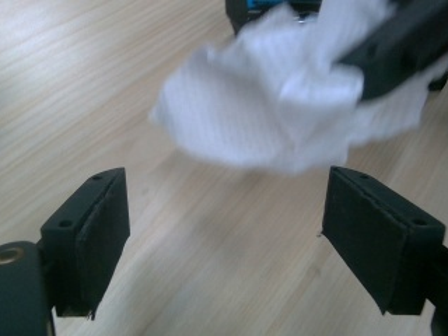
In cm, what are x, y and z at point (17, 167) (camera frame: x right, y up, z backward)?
(-10.3, 0.0, -14.3)

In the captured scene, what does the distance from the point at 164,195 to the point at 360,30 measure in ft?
0.34

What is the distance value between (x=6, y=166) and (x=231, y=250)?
11.9 cm

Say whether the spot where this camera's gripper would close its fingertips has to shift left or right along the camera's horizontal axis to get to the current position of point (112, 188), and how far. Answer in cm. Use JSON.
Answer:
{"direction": "left", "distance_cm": 3.0}

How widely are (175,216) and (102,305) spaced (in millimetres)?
48

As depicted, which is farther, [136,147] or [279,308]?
[136,147]

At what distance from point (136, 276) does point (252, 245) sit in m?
0.05

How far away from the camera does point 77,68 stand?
18.1cm

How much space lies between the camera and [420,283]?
0.229 ft

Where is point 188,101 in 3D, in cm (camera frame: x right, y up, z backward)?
(-1.5, 2.7, -12.2)

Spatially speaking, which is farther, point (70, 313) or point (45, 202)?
point (45, 202)

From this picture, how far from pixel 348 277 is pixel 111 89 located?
0.521 ft

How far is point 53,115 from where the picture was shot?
0.529ft

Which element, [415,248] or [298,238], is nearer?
[415,248]

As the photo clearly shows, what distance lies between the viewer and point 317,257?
5.54 inches

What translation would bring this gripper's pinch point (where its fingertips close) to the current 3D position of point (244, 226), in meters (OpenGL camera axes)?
(0.010, -0.020, -0.030)

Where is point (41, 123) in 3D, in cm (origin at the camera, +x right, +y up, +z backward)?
(-10.0, 2.4, -15.7)

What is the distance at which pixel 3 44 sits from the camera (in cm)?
18.4

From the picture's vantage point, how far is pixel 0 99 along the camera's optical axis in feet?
0.53

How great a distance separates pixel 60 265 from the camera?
62mm

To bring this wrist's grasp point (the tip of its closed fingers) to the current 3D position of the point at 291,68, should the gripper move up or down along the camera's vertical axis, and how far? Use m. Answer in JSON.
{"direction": "up", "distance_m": 0.041}

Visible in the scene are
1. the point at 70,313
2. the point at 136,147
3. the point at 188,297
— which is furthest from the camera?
the point at 136,147

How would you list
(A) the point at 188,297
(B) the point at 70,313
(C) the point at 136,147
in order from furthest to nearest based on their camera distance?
1. (C) the point at 136,147
2. (A) the point at 188,297
3. (B) the point at 70,313

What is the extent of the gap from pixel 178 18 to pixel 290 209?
0.516 feet

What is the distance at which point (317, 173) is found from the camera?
16.4 centimetres

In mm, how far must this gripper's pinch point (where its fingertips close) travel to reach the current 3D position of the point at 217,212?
34

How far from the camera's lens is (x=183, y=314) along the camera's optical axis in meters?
0.12
